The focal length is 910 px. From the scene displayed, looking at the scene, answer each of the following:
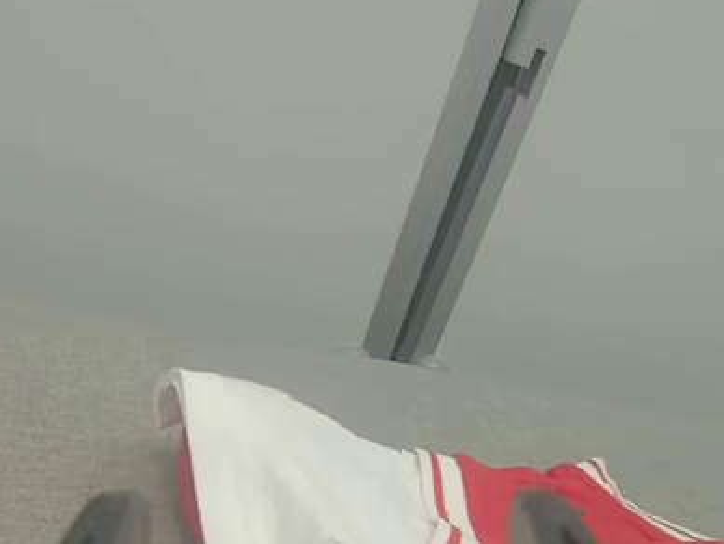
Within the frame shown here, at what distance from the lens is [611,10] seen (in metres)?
0.708

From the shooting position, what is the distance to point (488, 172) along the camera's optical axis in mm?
735

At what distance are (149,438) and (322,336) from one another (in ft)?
1.445

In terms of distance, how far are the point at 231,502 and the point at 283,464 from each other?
2.0 centimetres

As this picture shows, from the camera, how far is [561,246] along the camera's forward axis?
774mm

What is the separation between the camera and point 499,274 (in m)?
0.775

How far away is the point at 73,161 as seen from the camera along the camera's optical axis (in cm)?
65.4

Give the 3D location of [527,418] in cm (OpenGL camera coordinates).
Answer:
(8.0, -7.1, -44.2)

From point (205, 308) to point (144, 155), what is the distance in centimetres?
12.4

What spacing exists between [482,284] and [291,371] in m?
0.389

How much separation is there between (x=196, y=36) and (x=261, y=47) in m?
0.044

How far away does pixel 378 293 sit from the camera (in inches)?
29.43

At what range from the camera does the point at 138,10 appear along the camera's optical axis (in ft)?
2.063

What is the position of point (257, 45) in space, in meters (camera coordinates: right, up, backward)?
(-0.070, 0.148, -0.654)

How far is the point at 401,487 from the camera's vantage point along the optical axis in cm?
29.2

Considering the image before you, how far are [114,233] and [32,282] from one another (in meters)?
0.070

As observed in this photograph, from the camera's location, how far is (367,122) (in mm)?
692

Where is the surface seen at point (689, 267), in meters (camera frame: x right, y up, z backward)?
(0.280, 0.002, -0.804)
